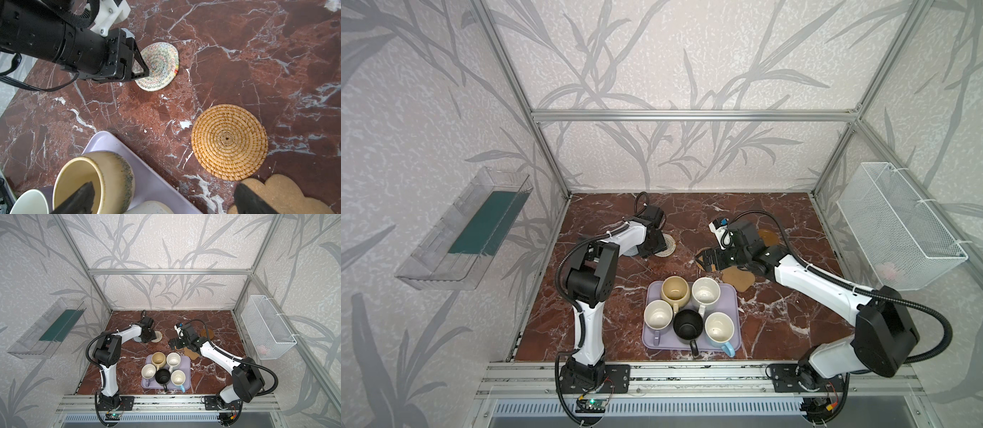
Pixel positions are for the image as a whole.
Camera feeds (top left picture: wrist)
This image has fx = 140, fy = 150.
The distance from the camera to the spot at (169, 138) comes out to 255 mm.
The distance from the camera to the tray seen at (152, 176) comes out to 241 mm.
The distance from the camera to the spot at (173, 33) comes out to 319 mm.
